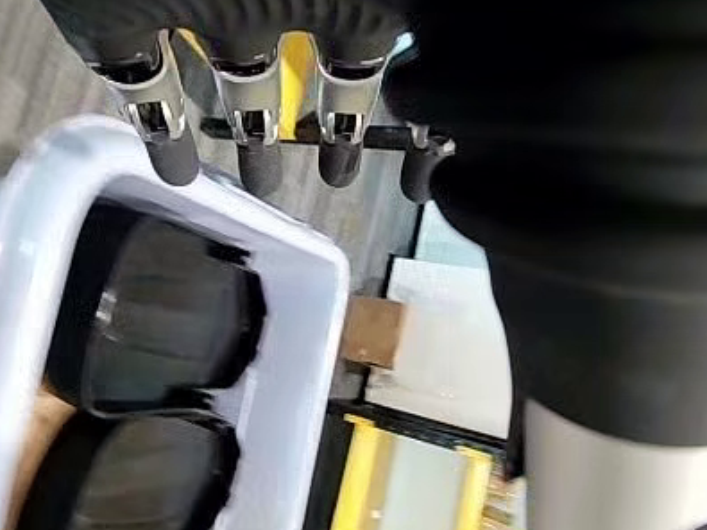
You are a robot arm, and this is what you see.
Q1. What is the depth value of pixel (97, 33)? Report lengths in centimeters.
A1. Approximately 9.8 cm.

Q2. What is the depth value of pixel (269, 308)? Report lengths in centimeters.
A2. Maybe 58.8 cm.

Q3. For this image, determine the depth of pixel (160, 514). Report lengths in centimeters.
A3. 42.5 cm from the camera.

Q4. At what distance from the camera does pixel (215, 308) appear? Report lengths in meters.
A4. I'd estimate 0.464 m.

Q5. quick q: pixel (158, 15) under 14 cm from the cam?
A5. yes

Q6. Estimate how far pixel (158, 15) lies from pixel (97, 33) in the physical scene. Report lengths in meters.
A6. I'd say 0.016 m.

